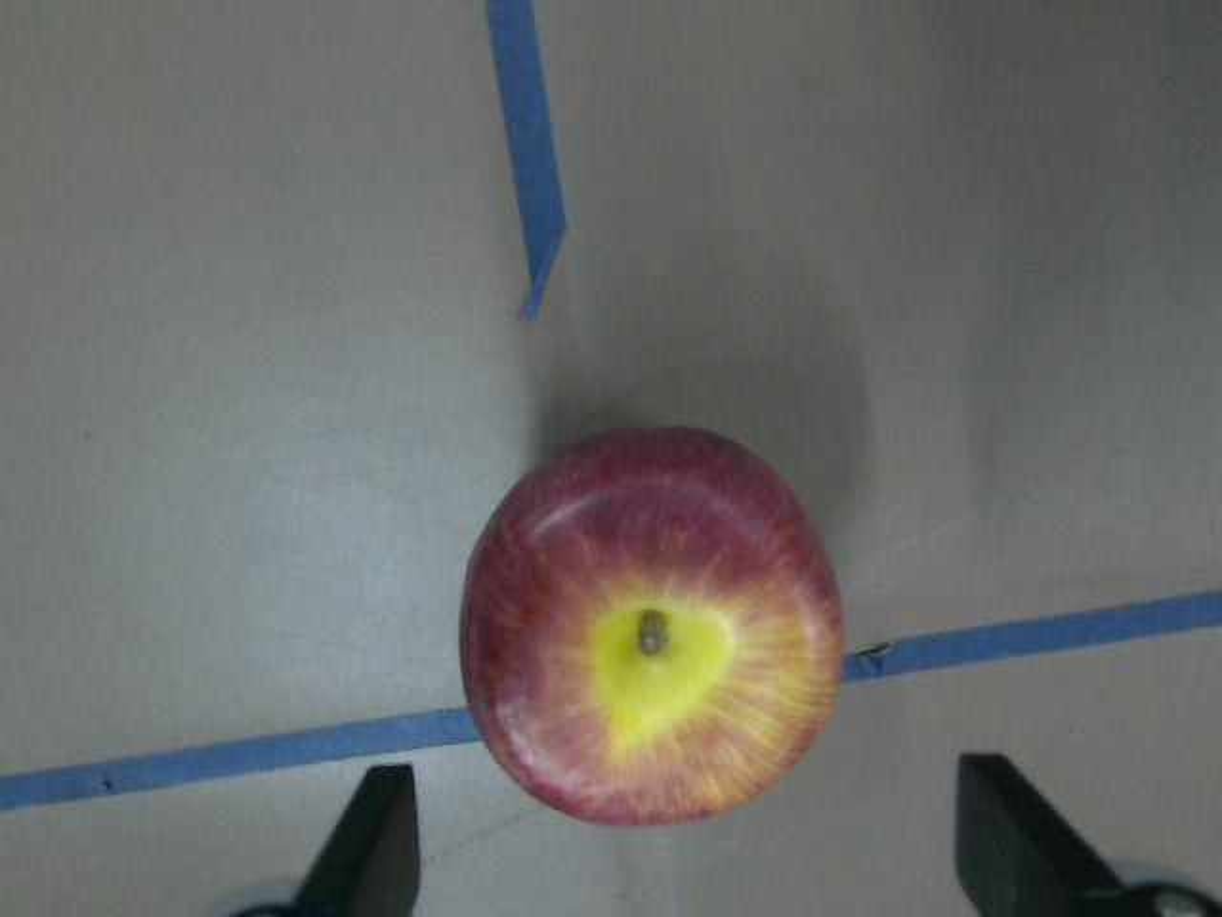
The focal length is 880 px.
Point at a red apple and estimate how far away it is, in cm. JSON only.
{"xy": [652, 635], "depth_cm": 15.4}
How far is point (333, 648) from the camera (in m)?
0.218
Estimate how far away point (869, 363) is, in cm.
20.4
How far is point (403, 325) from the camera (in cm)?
19.9
